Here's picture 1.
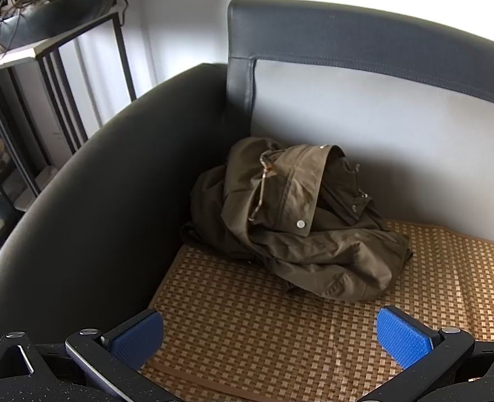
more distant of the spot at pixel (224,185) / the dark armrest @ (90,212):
spot at pixel (224,185)
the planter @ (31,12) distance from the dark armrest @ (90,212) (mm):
470
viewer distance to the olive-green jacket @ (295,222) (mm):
570
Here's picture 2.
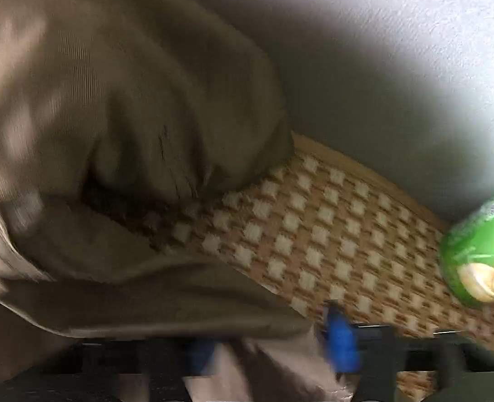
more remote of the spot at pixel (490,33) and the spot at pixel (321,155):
spot at pixel (321,155)
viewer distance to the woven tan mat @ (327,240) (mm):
219
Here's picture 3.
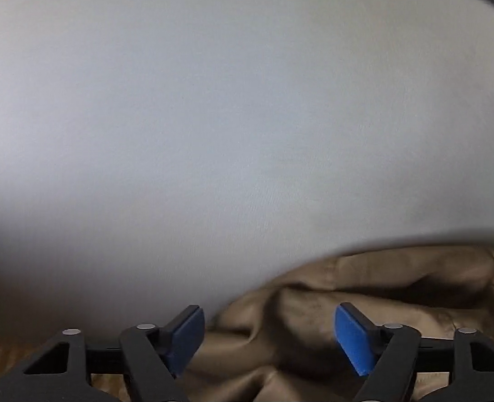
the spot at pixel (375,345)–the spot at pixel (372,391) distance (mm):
28
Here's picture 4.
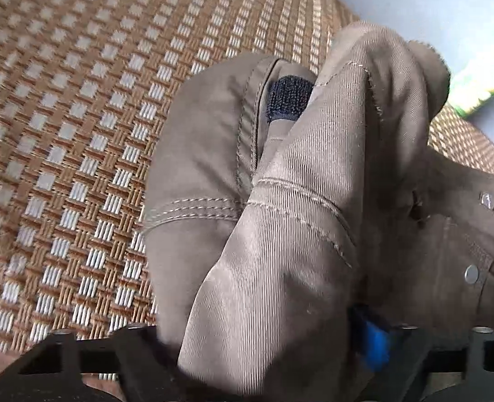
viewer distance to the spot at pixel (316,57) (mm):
306
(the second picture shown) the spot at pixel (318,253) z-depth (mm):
215
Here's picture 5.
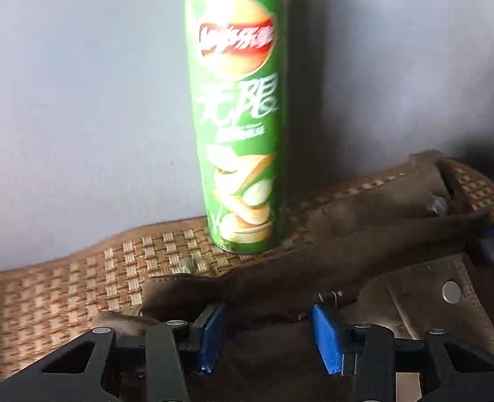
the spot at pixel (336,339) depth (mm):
98
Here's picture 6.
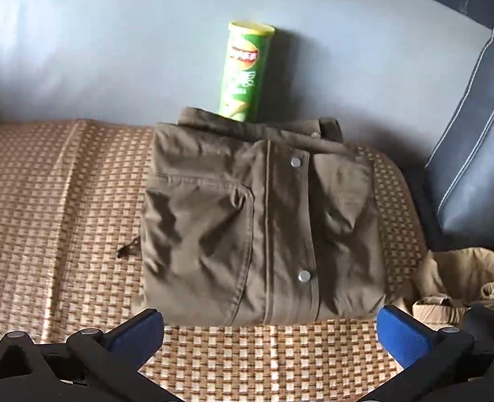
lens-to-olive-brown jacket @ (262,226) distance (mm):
399
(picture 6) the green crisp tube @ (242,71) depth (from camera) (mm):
496
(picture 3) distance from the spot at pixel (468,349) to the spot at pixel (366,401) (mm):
37
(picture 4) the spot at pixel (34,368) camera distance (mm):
68
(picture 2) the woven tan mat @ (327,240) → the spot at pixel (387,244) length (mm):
50
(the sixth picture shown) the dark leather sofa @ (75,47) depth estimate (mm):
514
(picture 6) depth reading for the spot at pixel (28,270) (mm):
399
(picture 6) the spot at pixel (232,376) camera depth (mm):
369
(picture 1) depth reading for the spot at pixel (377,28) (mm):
573
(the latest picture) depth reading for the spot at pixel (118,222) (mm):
469
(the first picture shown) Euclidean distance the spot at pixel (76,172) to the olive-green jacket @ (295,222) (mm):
383
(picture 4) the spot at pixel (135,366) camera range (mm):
73
